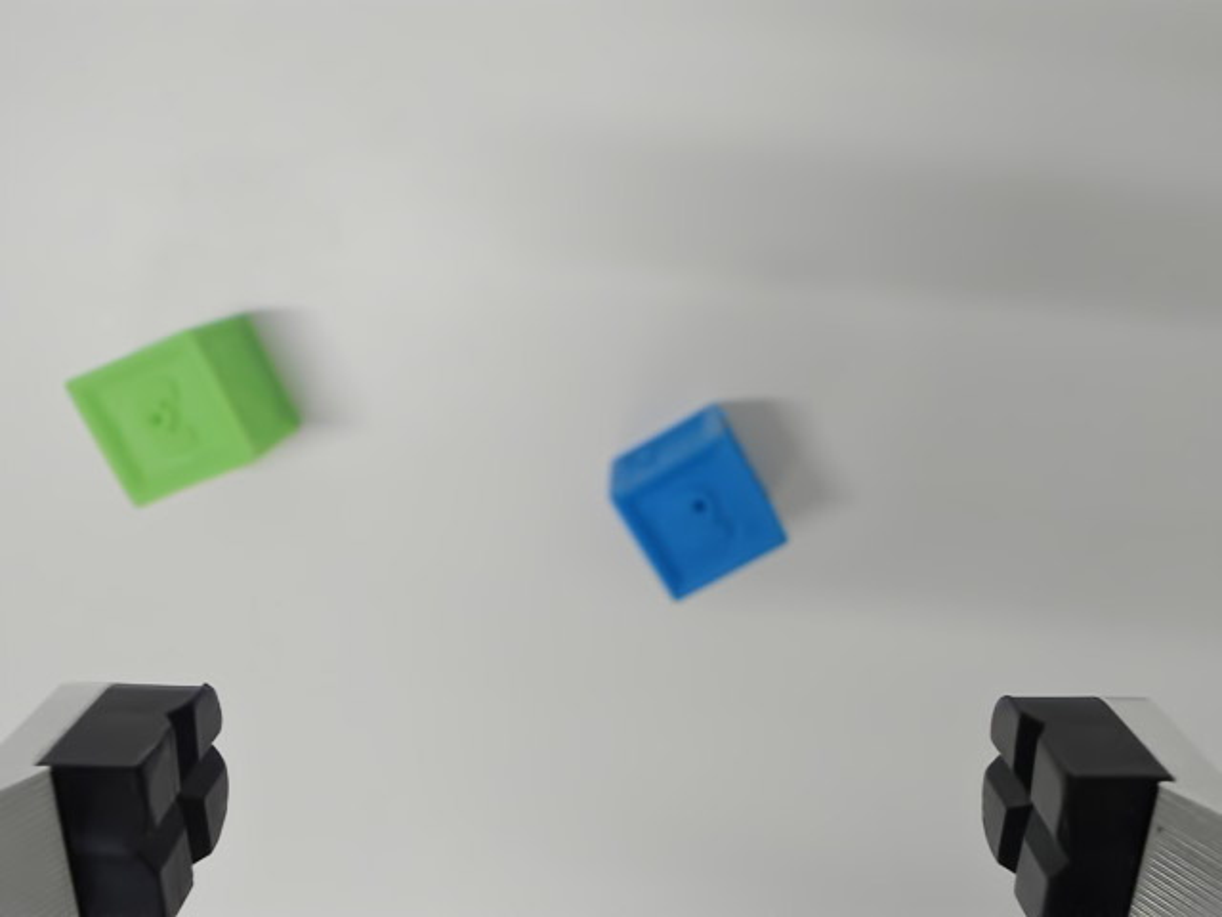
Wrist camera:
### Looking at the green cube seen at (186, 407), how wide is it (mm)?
Approximately 54 mm.

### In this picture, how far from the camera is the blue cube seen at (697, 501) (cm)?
Approximately 39 cm.

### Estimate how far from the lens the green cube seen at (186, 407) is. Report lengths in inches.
Approximately 15 in.

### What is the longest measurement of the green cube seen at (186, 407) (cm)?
Approximately 8 cm.

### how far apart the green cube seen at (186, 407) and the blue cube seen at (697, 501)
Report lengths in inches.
Approximately 8 in.

